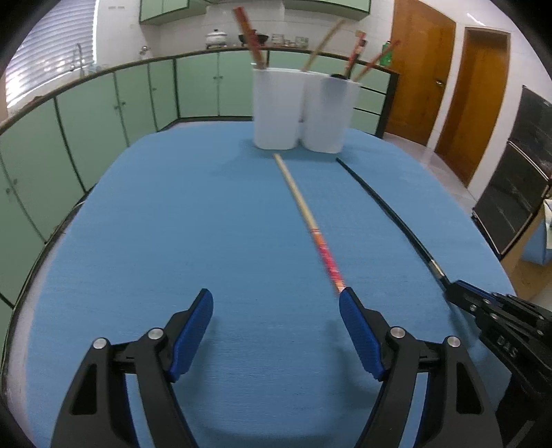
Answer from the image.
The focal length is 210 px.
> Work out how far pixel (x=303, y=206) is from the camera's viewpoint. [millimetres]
I'd say 208mm.
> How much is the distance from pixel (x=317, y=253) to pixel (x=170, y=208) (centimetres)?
It's about 15.2cm.
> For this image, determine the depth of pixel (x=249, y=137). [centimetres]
It's roughly 33.0cm from the lens.
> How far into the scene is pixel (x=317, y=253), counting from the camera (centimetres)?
Around 17.4cm.
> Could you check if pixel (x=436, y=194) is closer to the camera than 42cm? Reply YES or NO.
YES
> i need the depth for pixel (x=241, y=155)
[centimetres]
It's 28.2cm away.
